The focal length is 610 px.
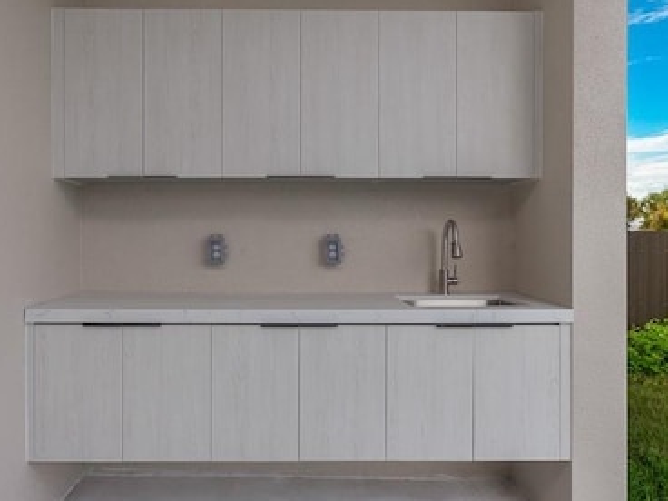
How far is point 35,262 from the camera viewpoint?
2691 mm

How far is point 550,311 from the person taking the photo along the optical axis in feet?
8.96

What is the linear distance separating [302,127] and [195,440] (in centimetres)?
155

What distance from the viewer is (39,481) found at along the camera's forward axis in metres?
2.72

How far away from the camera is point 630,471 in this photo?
133 inches

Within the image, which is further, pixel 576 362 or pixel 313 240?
pixel 313 240

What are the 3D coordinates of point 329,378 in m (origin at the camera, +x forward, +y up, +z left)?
(2.70, -0.56, 0.02)

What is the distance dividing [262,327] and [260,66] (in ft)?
4.21

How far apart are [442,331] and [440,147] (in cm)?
93

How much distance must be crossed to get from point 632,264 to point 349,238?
8.67 feet

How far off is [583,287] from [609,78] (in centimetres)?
90

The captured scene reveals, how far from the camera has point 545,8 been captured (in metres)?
3.00

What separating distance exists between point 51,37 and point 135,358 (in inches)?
63.6

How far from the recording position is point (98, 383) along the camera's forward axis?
2.63 m

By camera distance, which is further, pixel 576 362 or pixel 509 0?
pixel 509 0

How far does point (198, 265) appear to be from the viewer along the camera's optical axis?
11.1 feet

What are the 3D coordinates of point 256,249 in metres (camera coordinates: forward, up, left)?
(3.40, 0.01, 0.44)

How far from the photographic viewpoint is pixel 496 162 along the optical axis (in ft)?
10.1

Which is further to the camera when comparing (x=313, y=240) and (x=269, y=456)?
(x=313, y=240)

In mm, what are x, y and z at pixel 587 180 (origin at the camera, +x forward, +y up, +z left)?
(2701, 304, -1086)

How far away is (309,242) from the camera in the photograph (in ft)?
11.2
